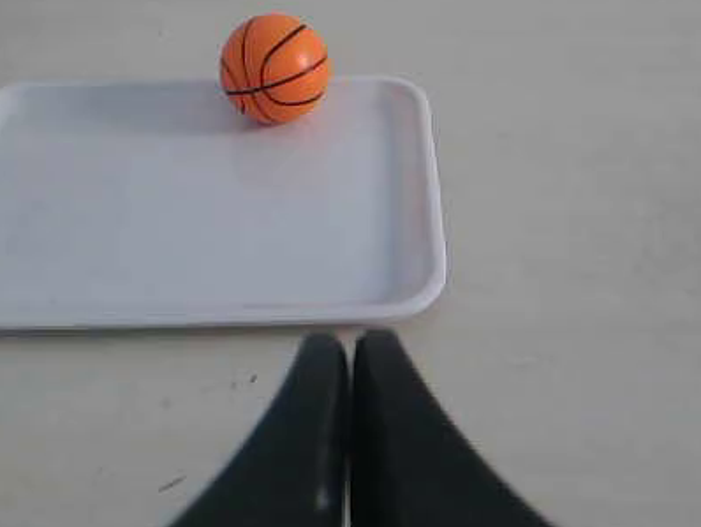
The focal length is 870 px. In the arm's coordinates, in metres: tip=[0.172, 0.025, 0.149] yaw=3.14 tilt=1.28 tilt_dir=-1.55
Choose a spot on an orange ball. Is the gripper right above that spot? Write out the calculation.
Orange ball: at (273, 67)
Spot straight below the gripper: below the picture
Gap right in the picture ≈ -0.044 m
Gap up in the picture ≈ 0.310 m
Picture right, in the arm's axes = (cos(yaw), sin(yaw)) = (cos(3.14), sin(3.14)) = (-1.000, 0.002)
Picture up, in the arm's axes = (-sin(yaw), cos(yaw)) = (-0.002, -1.000)
Move = gap right · picture right + gap up · picture up = -0.044 · (-1.000, 0.002) + 0.310 · (-0.002, -1.000) = (0.043, -0.310) m
New position = tip + move = (0.172, 0.025) + (0.043, -0.310) = (0.215, -0.285) m
Distance to move = √(0.043² + (-0.310)²) = 0.313 m
Lined up (within 0.02 m)? 0.313 ≥ 0.02, so no
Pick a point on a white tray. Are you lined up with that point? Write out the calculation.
White tray: at (143, 237)
Spot straight below the gripper: below the picture
Gap right in the picture ≈ -0.105 m
Gap up in the picture ≈ 0.232 m
Picture right, in the arm's axes = (cos(yaw), sin(yaw)) = (cos(3.14), sin(3.14)) = (-1.000, 0.002)
Picture up, in the arm's axes = (-sin(yaw), cos(yaw)) = (-0.002, -1.000)
Move = gap right · picture right + gap up · picture up = -0.105 · (-1.000, 0.002) + 0.232 · (-0.002, -1.000) = (0.105, -0.232) m
New position = tip + move = (0.172, 0.025) + (0.105, -0.232) = (0.277, -0.207) m
Distance to move = √(0.105² + (-0.232)²) = 0.255 m
Lined up (within 0.02 m)? 0.255 ≥ 0.02, so no
